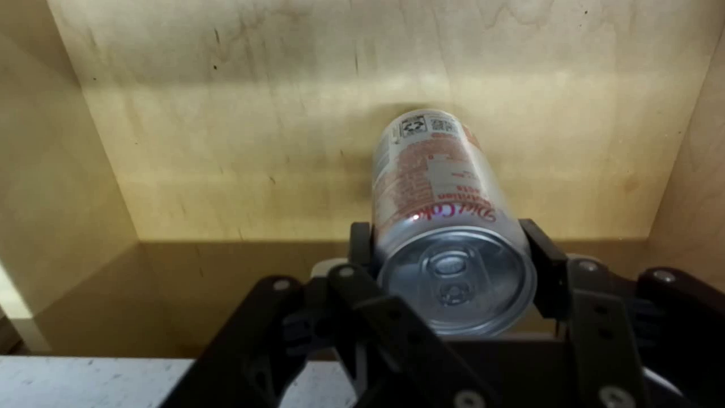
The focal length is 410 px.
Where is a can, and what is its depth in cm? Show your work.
Pixel: (436, 175)
Edge pixels: (375, 263), (503, 196)
Apparent size = sqrt((503 - 375)**2 + (263 - 196)**2) = 144 px
Physical size ~ 5.5 cm
Depth = focal length * physical size / apparent size = 410 * 5.5 / 144 = 15.7 cm
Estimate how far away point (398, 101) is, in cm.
23.1
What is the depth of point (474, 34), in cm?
21.1
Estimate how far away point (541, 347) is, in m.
0.091
